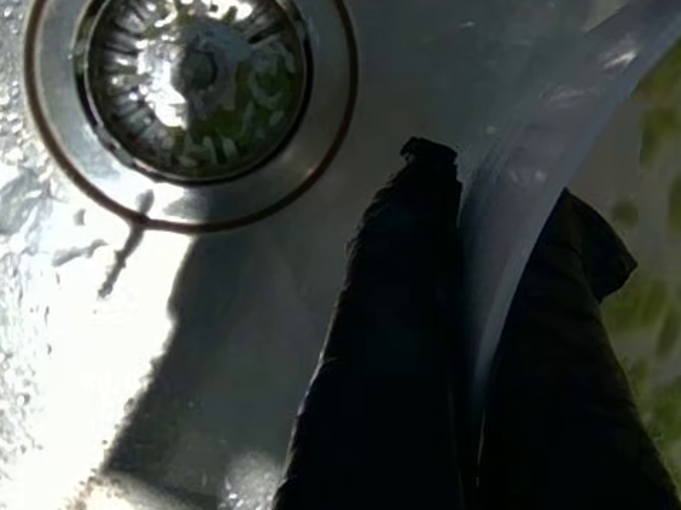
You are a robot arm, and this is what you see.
**Question:** In three-dimensional space, how far apart are the spot at pixel x=297, y=51 and the spot at pixel x=246, y=134? Tell me briefly.
**Answer:** ~1.4 inches

**Question:** Give me the range from the camera to the spot at pixel x=225, y=245. Answer in a sentence.
**Answer:** Its depth is about 14.0 inches.

**Question:** what depth is the spot at pixel x=246, y=134 at
Tell me briefly.
**Answer:** 13.9 inches, roughly.

